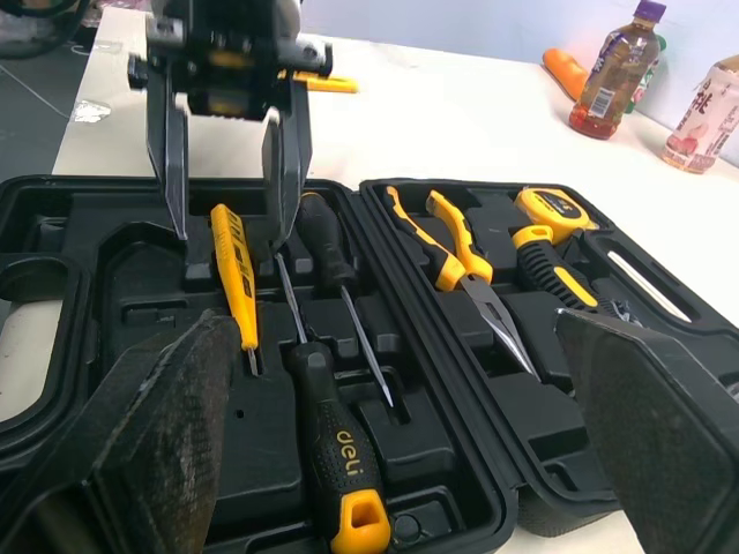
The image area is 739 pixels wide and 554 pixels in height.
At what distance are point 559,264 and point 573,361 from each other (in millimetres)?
193

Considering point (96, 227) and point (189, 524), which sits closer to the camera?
point (189, 524)

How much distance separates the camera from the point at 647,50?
530mm

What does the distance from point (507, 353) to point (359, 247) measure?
0.323 ft

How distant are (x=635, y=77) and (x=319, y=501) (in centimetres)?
61.1

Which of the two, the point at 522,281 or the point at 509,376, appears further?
the point at 522,281

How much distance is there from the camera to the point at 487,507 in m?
0.15

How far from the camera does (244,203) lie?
0.28 meters

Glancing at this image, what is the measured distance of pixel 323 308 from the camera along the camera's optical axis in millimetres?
220

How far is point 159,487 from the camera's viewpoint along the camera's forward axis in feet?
0.20

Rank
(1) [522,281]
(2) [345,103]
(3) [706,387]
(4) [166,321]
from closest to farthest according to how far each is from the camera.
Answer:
(3) [706,387], (4) [166,321], (1) [522,281], (2) [345,103]

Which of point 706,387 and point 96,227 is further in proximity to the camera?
point 96,227

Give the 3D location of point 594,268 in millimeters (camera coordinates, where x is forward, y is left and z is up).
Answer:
(292, -145, 6)

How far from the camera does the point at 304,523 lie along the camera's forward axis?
0.507 feet

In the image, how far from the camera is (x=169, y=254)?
24.3cm

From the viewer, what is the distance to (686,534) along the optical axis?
0.06 metres

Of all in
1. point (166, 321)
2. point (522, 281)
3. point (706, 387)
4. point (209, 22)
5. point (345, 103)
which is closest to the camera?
point (706, 387)

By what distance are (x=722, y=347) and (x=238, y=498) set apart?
25.9cm

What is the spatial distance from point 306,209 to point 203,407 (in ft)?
0.67

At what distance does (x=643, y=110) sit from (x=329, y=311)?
730 millimetres

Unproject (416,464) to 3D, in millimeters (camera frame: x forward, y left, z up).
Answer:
(168, -17, -69)

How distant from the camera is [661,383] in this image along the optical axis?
0.216 feet

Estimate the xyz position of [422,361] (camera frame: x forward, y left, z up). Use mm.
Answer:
(198, -23, -37)
